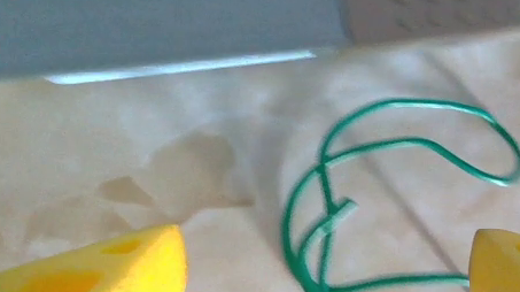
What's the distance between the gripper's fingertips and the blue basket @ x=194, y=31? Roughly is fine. approx. 0.06 m
